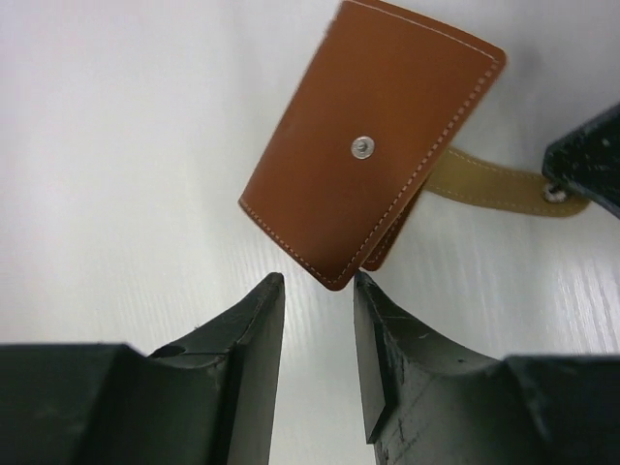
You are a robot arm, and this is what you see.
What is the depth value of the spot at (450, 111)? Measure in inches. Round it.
5 in
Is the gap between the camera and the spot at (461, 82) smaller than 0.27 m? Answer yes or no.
yes
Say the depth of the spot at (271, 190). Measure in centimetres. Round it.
16 cm
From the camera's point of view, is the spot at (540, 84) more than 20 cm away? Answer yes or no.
no
